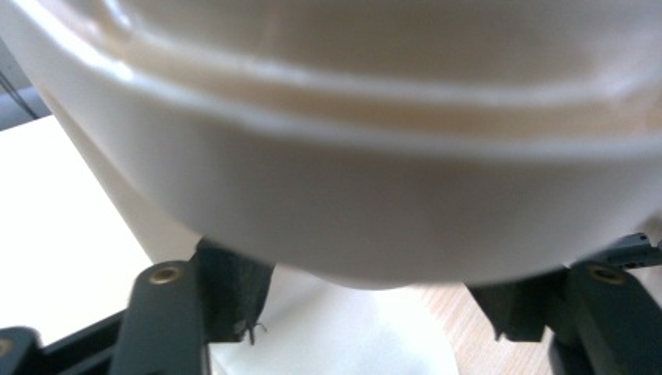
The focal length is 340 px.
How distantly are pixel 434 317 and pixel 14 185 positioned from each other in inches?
13.71

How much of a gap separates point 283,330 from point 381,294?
0.208ft

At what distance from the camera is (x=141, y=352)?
0.049 meters

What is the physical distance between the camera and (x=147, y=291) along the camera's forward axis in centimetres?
6.1

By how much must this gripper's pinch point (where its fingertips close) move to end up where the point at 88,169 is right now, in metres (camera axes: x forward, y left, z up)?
(0.184, 0.225, 0.024)

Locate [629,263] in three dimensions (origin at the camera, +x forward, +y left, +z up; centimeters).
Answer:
(20.9, -18.6, -4.7)

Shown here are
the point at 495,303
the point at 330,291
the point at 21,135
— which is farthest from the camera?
the point at 21,135

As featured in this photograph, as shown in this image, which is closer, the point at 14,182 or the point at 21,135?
the point at 14,182

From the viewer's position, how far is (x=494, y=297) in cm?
7.9

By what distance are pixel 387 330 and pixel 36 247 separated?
0.250 meters

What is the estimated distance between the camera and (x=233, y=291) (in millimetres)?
70

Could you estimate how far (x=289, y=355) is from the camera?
0.610ft

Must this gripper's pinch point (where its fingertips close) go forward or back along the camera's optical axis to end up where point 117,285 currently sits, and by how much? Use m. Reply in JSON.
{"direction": "forward", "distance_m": 0.107}

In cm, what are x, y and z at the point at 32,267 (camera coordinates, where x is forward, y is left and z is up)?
(22.9, 20.4, -5.4)

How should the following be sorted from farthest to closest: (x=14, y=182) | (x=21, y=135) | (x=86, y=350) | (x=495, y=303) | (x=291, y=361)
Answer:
(x=21, y=135) > (x=14, y=182) > (x=291, y=361) > (x=495, y=303) > (x=86, y=350)

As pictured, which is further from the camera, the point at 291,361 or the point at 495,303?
the point at 291,361

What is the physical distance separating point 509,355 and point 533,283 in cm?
15.7

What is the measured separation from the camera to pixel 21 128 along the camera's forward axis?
13.27 inches

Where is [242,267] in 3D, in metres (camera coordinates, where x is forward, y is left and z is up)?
(0.073, 0.019, -0.017)

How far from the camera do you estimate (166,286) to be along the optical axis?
2.44 inches

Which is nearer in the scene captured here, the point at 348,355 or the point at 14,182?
the point at 348,355

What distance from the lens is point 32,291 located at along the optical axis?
0.217 metres

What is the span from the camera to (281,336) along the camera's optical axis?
0.192 m

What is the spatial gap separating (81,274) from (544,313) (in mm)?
265

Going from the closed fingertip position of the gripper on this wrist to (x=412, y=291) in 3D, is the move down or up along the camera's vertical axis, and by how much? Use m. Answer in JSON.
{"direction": "down", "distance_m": 0.060}

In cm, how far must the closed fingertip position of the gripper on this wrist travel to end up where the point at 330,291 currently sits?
11.4
